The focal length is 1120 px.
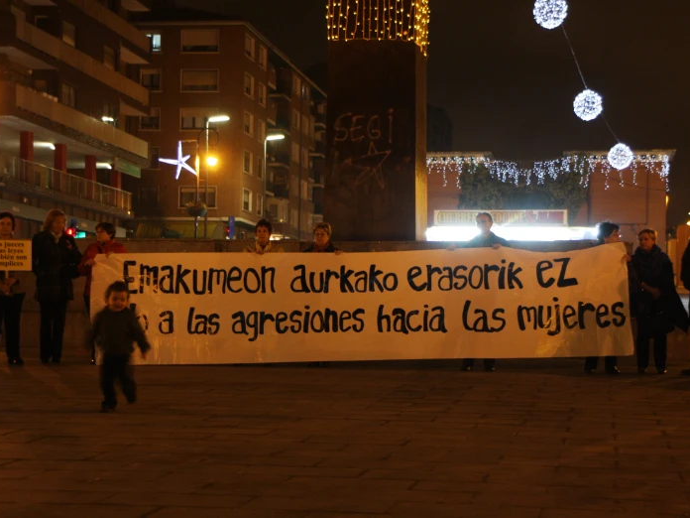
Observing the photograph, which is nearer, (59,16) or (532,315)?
(532,315)

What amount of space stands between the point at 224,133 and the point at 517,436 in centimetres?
7214

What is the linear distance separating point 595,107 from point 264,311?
14.6 meters

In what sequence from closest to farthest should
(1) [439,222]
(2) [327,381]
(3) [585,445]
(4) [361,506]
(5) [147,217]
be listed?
(4) [361,506]
(3) [585,445]
(2) [327,381]
(1) [439,222]
(5) [147,217]

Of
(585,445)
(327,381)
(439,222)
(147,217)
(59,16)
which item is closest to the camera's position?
(585,445)

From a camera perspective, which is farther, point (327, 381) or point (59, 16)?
point (59, 16)

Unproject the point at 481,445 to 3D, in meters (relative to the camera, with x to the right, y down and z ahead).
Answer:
(0.90, 1.22, 7.35)

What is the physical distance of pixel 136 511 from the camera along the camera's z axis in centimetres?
532

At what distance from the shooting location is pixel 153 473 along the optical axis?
6.30m

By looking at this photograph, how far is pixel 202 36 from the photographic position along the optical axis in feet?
256

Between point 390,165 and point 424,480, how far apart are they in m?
9.17

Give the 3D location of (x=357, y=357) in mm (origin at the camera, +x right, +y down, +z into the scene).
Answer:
(143, 1141, 12945)

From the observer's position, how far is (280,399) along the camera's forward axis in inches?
388

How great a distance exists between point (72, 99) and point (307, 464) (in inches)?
2031

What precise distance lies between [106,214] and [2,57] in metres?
12.9

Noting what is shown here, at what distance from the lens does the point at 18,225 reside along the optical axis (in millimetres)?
48359

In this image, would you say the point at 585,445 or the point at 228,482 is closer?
the point at 228,482

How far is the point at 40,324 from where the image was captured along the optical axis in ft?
46.4

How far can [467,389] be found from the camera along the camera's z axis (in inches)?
425

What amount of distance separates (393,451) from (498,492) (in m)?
1.41

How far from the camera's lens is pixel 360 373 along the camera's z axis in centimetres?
1250

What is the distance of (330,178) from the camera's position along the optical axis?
15035mm

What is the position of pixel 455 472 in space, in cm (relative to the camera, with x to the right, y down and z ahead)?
(63, 121, 635)
